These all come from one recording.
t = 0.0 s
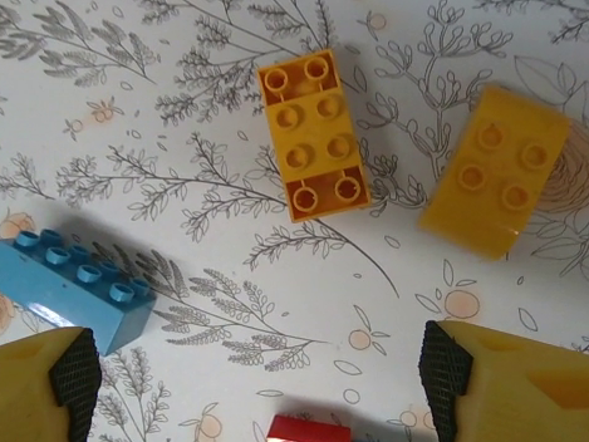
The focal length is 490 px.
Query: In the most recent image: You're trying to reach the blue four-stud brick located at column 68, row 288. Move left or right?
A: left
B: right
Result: A: left
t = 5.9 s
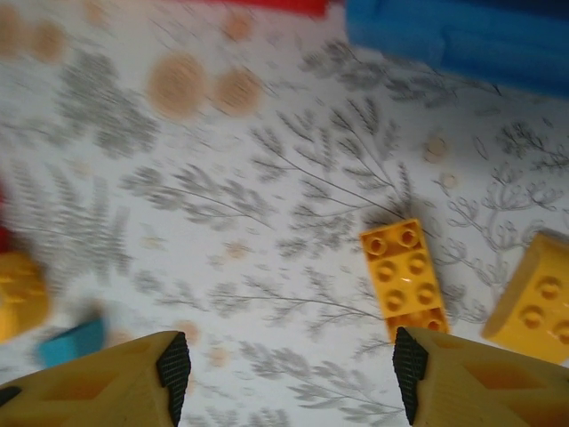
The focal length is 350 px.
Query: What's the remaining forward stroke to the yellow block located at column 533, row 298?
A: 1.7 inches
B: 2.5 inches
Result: B: 2.5 inches
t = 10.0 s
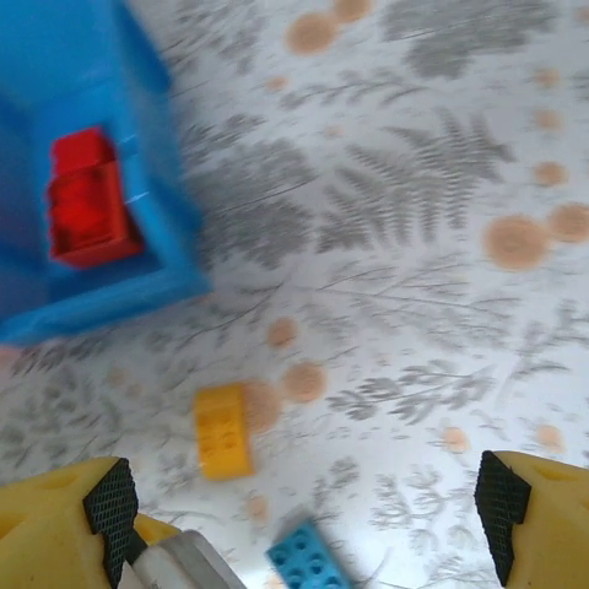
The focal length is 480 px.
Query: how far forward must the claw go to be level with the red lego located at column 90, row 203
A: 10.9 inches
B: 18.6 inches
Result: A: 10.9 inches
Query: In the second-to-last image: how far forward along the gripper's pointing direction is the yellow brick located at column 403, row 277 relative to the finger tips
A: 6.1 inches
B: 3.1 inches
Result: B: 3.1 inches
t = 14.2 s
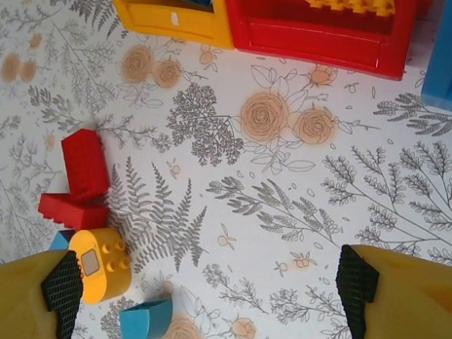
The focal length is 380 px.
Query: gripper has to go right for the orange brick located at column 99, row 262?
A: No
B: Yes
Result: A: No
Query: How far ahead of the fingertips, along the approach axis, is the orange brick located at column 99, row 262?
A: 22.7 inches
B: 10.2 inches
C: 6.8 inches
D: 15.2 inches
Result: C: 6.8 inches
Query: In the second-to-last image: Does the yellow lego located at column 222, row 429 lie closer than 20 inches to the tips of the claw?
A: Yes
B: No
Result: A: Yes
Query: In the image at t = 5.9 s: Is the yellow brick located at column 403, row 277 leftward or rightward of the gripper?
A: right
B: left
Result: A: right
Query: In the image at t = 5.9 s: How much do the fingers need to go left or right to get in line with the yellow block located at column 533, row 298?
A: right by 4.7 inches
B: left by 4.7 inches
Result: A: right by 4.7 inches
